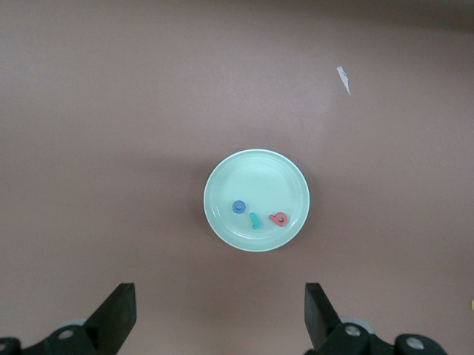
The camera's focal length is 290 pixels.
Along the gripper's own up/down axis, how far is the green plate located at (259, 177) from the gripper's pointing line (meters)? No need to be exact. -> 0.03 m up
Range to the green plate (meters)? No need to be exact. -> about 0.55 m
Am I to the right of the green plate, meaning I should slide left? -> no
